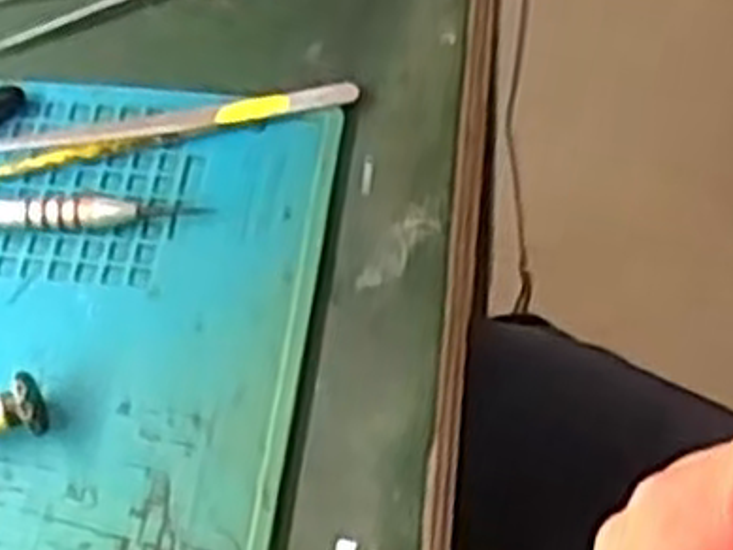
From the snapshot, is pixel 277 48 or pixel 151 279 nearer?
pixel 151 279

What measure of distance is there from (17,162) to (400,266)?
4.74 inches

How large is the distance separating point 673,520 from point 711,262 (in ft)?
3.484

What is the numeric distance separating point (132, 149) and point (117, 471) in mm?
103

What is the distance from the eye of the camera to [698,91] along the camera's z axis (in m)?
1.325

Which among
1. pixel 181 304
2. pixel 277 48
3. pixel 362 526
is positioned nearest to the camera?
pixel 362 526

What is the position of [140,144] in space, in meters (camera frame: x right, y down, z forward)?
(-0.068, -0.040, 0.396)

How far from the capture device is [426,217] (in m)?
0.378

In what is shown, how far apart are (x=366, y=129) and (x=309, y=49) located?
0.127 ft

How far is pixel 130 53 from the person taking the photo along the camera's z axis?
42.0 centimetres

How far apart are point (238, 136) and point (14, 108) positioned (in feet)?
0.233

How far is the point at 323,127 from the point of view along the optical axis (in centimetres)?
39.5

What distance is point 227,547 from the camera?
0.334m

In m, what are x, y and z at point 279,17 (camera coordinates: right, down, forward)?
(-0.028, -0.084, 0.425)

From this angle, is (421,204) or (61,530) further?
(421,204)

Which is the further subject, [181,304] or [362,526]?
[181,304]

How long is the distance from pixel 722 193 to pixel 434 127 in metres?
0.953

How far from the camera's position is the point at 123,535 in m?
0.338

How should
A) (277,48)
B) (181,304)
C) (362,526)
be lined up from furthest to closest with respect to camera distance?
(277,48)
(181,304)
(362,526)

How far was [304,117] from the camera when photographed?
398 millimetres

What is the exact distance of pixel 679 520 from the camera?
24.2 centimetres

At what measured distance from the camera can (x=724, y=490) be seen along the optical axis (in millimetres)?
241

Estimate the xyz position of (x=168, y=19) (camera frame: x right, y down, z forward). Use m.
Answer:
(-0.064, -0.083, 0.425)
